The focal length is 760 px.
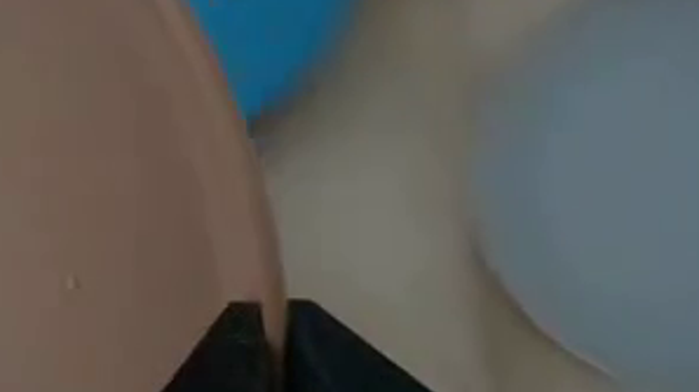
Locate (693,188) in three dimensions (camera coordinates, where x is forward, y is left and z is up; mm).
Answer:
(349, -141, 3)

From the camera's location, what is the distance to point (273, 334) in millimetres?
94

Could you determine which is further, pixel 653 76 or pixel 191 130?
pixel 653 76

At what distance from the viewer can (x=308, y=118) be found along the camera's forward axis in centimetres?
38.7

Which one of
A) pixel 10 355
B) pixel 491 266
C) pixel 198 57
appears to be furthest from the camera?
pixel 491 266

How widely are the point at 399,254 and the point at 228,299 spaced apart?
0.256 metres

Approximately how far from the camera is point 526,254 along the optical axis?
353 millimetres

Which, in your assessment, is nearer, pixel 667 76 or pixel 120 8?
pixel 120 8

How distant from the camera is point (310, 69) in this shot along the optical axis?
0.392 m

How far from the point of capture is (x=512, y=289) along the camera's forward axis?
0.350 m

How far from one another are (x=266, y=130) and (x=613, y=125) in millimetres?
160

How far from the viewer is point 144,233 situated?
113mm

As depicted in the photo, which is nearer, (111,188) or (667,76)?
(111,188)

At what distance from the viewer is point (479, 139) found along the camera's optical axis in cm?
36.9

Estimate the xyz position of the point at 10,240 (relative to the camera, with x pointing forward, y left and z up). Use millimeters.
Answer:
(118, 56, -7)

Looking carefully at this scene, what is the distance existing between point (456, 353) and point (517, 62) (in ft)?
0.454

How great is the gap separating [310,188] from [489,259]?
0.090 metres

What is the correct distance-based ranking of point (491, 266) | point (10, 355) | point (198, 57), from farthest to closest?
point (491, 266), point (10, 355), point (198, 57)

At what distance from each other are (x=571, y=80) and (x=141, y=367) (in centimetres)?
29.6

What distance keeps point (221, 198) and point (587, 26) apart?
305mm

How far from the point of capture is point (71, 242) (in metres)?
0.116

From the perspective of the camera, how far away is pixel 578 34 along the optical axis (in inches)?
14.71

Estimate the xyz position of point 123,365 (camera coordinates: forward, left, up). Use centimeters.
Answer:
(11.5, 3.6, -2.7)
